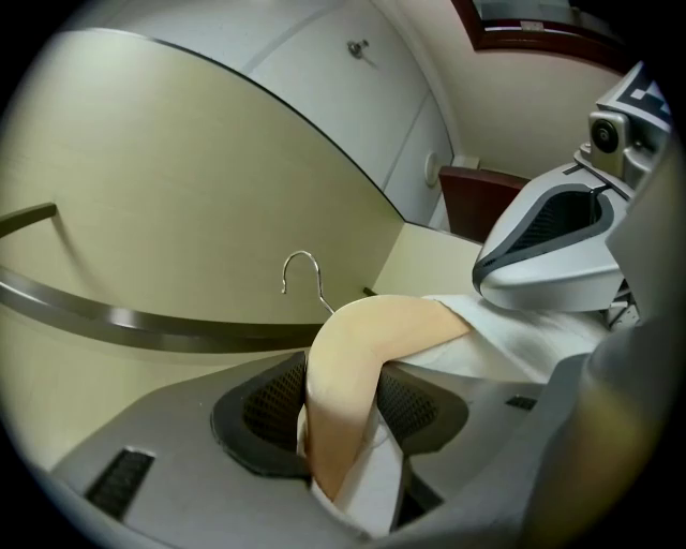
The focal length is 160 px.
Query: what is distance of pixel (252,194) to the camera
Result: 23.4 centimeters
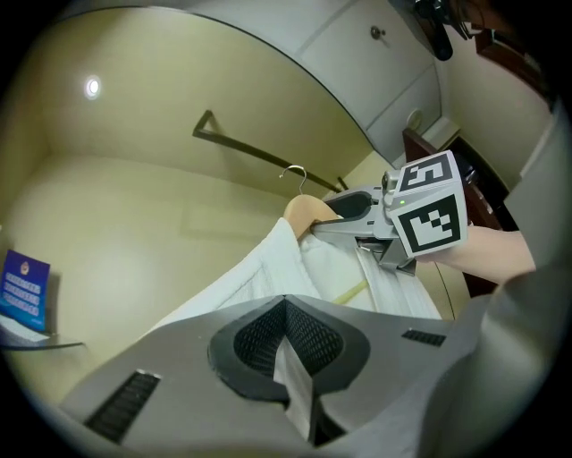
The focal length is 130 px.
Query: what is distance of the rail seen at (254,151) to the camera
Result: 33.1 centimeters
